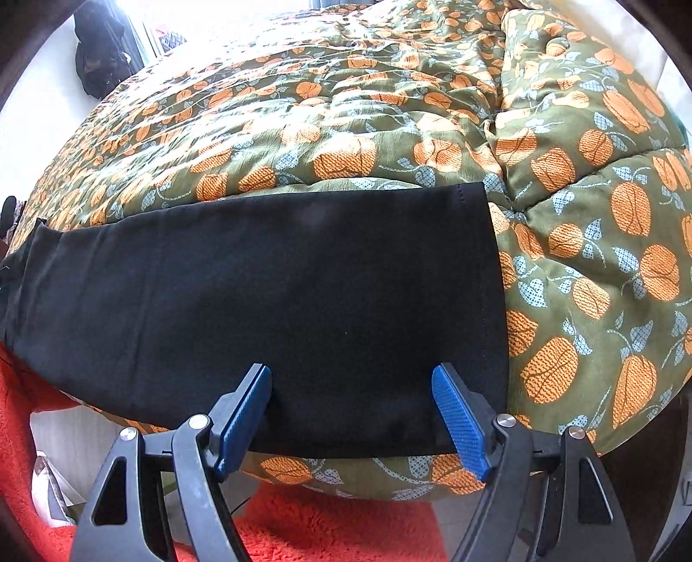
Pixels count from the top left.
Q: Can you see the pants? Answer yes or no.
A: yes
